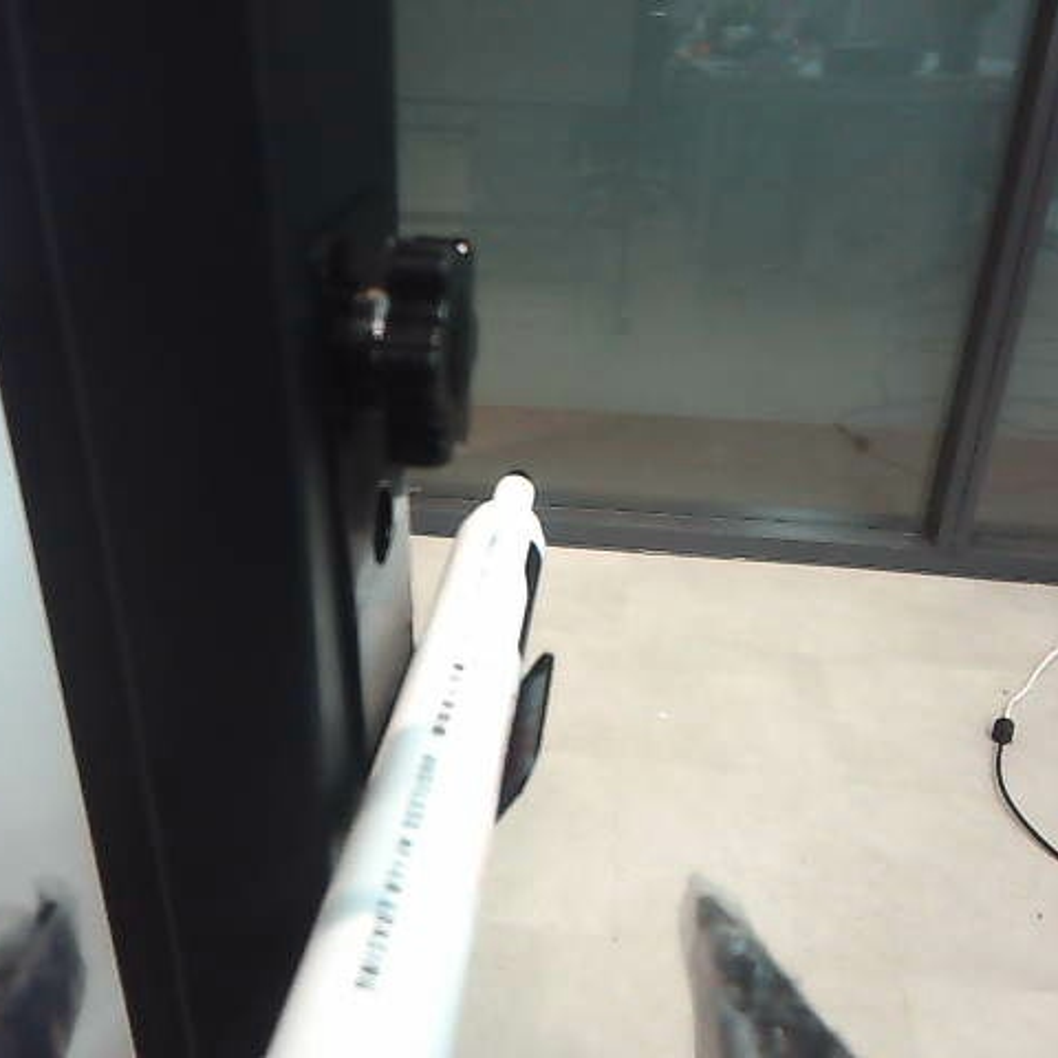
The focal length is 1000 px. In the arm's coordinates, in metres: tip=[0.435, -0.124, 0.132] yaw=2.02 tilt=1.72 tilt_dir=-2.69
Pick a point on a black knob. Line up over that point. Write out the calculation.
Black knob: pixel (411, 336)
Where the gripper would land: (381, 916)
Gap right in the image ~ 0.002 m
Gap up in the image ~ 0.017 m
Image right, in the arm's axes = (cos(yaw), sin(yaw)) = (cos(2.02), sin(2.02)) = (-0.434, 0.901)
Image up, in the arm's axes = (-sin(yaw), cos(yaw)) = (-0.901, -0.434)
Move = gap right * image right + gap up * image up = 0.002 * (-0.434, 0.901) + 0.017 * (-0.901, -0.434) = (-0.016, -0.006) m
New position = tip + move = (0.435, -0.124) + (-0.016, -0.006) = (0.419, -0.130) m
Distance to move = sqrt((-0.016)**2 + (-0.006)**2) = 0.017 m
Lined up before moving (within 0.02 m)? 0.017 < 0.02, so yes
